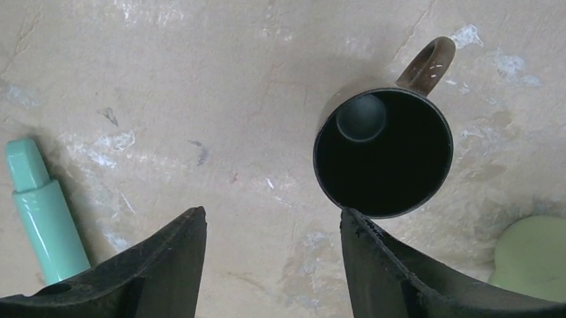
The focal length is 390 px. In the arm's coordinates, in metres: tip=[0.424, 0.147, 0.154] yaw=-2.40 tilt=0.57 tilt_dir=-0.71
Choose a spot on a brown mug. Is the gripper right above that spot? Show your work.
Brown mug: at (384, 135)
Where the gripper would land: (286, 155)
Gap right in the picture ≈ 0.066 m
Gap up in the picture ≈ 0.018 m
Picture right, in the arm's axes = (cos(yaw), sin(yaw)) = (cos(-2.40), sin(-2.40)) = (-0.737, -0.675)
Picture up, in the arm's axes = (-sin(yaw), cos(yaw)) = (0.675, -0.737)
Move = gap right · picture right + gap up · picture up = 0.066 · (-0.737, -0.675) + 0.018 · (0.675, -0.737) = (-0.036, -0.058) m
New position = tip + move = (0.424, 0.147) + (-0.036, -0.058) = (0.388, 0.089) m
Length of the move = √((-0.036)² + (-0.058)²) = 0.068 m
Lined up (within 0.02 m)? 0.068 ≥ 0.02, so no
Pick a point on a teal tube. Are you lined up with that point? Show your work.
Teal tube: at (38, 194)
Where the gripper would land: (286, 155)
Gap right in the picture ≈ -0.176 m
Gap up in the picture ≈ -0.026 m
Picture right, in the arm's axes = (cos(yaw), sin(yaw)) = (cos(-2.40), sin(-2.40)) = (-0.737, -0.675)
Picture up, in the arm's axes = (-sin(yaw), cos(yaw)) = (0.675, -0.737)
Move = gap right · picture right + gap up · picture up = -0.176 · (-0.737, -0.675) + (-0.026) · (0.675, -0.737) = (0.112, 0.138) m
New position = tip + move = (0.424, 0.147) + (0.112, 0.138) = (0.536, 0.285) m
Length of the move = √(0.112² + 0.138²) = 0.178 m
Lined up (within 0.02 m)? 0.178 ≥ 0.02, so no
